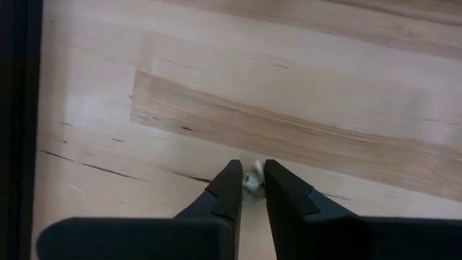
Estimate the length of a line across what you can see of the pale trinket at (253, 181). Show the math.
Real span: about 1.8 cm
Opposite edges: (253, 163), (253, 202)
Span in pixels = 202 - 163 = 39 px
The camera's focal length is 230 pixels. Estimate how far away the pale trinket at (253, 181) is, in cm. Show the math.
Distance from the camera = focal length * real span / span in pixels = 230 * 1.8 / 39 = 10.6 cm
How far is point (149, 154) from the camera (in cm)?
10.9
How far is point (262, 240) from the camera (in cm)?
11.1
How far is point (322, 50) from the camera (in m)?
0.092
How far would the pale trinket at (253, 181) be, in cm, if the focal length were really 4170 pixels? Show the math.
Distance from the camera = focal length * real span / span in pixels = 4170 * 1.8 / 39 = 192.5 cm
